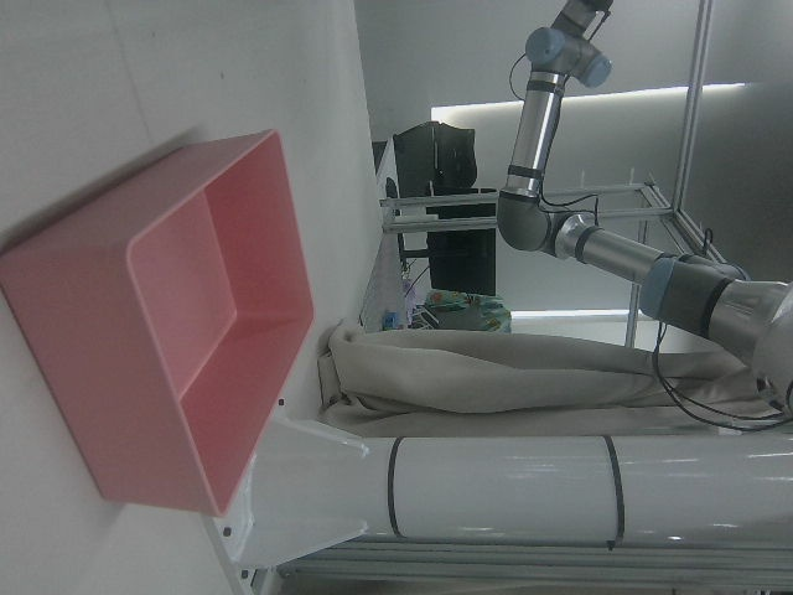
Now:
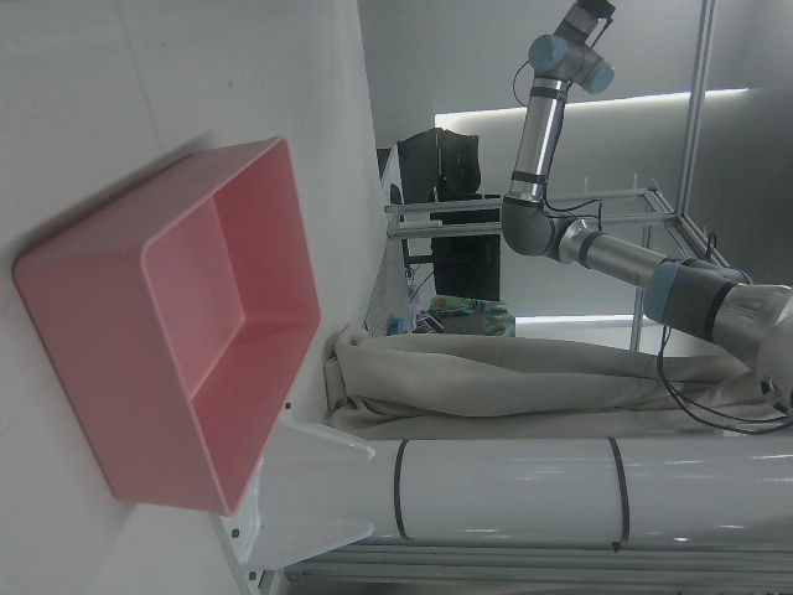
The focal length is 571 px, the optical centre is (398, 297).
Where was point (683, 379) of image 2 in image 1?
[678, 376]
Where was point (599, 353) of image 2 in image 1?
[594, 350]
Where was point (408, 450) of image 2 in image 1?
[402, 448]
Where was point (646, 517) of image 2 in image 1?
[641, 516]
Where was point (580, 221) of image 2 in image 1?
[576, 216]
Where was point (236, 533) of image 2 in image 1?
[227, 532]
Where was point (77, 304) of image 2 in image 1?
[61, 302]
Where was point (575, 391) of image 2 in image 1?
[570, 387]
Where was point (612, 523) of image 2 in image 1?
[607, 522]
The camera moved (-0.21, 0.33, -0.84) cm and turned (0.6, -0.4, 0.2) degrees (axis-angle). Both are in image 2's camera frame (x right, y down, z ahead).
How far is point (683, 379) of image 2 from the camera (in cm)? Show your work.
In image 1: (678, 376)
Lens distortion: small
With the camera's turn undone = (678, 376) rotated by (-0.6, 0.4, -0.2) degrees = (684, 381)
Shift in y = 381 - 379 = 2 px, too small to triangulate
Depth by eye ≈ 98.1 cm
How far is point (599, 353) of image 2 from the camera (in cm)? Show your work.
In image 1: (594, 350)
Lens distortion: small
With the camera's turn undone = (594, 350) rotated by (-0.6, 0.4, -0.2) degrees = (599, 355)
Shift in y = 355 - 353 = 2 px, too small to triangulate
Depth by eye ≈ 105.0 cm
